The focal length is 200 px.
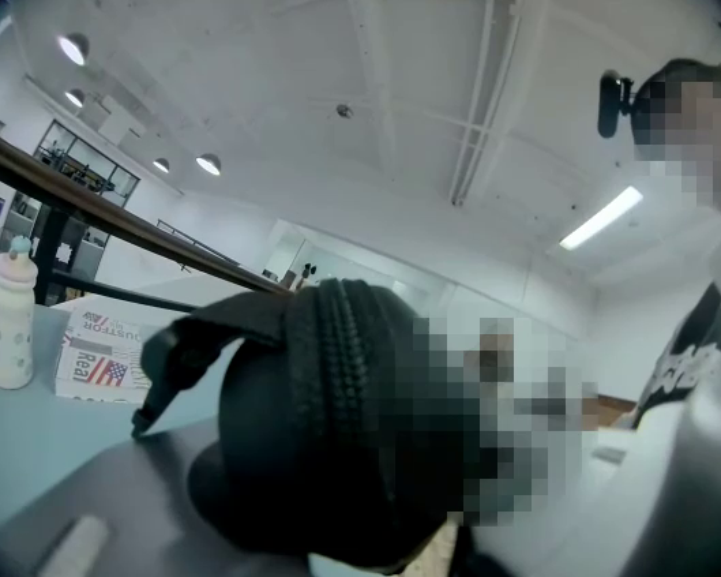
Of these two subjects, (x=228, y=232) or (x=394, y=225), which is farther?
(x=228, y=232)

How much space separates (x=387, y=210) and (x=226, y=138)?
4.106 m

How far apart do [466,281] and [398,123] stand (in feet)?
8.404

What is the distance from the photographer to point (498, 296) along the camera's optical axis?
2861 mm

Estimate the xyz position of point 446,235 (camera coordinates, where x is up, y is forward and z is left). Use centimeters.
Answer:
(89.4, 321.2, -141.9)

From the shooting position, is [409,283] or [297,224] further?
[409,283]

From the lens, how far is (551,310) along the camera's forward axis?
2.631 metres

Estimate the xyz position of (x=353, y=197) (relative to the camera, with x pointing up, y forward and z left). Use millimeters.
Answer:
(1705, 3662, 131)

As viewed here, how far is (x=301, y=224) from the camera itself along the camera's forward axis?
12.450ft

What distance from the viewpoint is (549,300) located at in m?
2.662

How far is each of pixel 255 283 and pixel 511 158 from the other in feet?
10.307

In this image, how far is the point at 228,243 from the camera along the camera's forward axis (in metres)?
4.349

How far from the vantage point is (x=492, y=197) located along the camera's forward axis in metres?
2.787

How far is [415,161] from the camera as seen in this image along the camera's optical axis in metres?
3.005

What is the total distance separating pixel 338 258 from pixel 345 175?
7.489 ft

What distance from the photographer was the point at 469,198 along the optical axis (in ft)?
9.691
